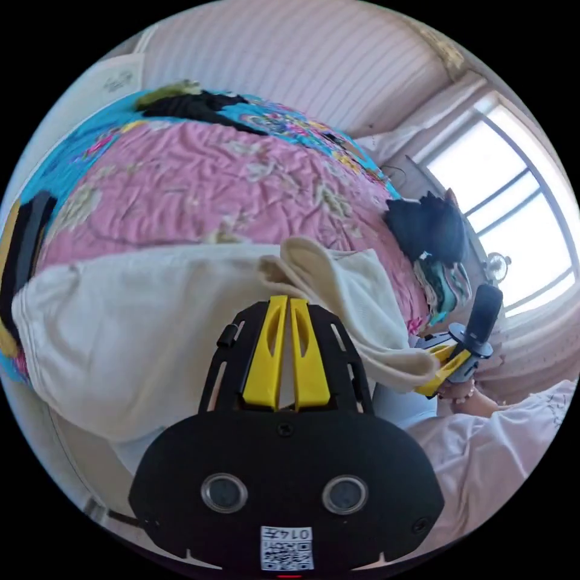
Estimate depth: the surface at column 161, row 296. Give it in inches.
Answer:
Around 8.4 in.
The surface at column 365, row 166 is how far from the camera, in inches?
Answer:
The camera is 48.8 in from the surface at column 365, row 166.
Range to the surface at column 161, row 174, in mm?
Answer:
The camera is 311 mm from the surface at column 161, row 174.
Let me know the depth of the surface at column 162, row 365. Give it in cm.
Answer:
About 18.9 cm.
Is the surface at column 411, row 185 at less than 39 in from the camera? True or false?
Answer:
False.
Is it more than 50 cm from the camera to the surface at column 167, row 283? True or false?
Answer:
False.
